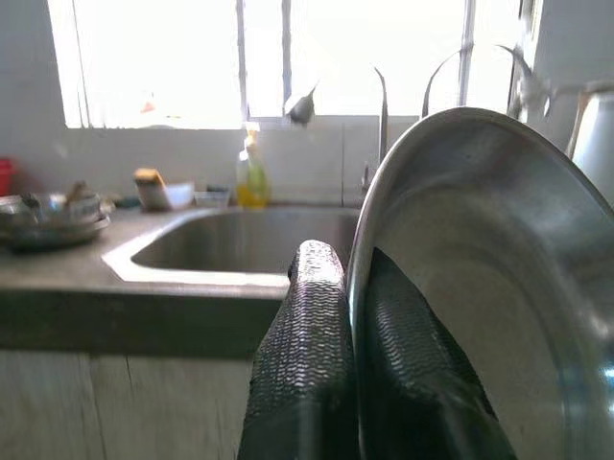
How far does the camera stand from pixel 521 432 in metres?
0.148

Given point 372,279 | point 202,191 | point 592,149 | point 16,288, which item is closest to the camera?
point 372,279

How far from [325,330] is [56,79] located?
1.138 m

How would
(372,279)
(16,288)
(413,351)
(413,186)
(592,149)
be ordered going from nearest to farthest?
(413,351) → (372,279) → (413,186) → (16,288) → (592,149)

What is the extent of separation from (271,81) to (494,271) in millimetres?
933

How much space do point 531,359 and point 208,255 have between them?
0.751 meters

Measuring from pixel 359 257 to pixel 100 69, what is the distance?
1.183m

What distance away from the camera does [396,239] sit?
0.140m

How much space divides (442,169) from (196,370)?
409 mm

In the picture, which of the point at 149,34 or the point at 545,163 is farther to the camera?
the point at 149,34

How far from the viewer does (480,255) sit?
166 millimetres

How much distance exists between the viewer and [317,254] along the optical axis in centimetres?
8.7

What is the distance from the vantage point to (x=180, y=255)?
745 mm

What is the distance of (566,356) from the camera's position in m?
0.168

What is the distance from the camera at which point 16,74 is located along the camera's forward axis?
95.0 cm

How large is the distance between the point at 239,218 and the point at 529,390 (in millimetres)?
782

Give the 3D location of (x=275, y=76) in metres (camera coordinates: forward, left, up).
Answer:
(0.994, 0.077, 0.382)

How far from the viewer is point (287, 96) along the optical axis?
989mm

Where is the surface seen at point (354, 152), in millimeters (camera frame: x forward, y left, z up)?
(934, -117, 174)

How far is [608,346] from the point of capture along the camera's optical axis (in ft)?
0.541

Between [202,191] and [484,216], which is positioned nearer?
[484,216]

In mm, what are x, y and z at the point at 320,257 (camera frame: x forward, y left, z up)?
(85, -3, -7)

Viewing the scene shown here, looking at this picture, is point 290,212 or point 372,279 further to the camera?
point 290,212
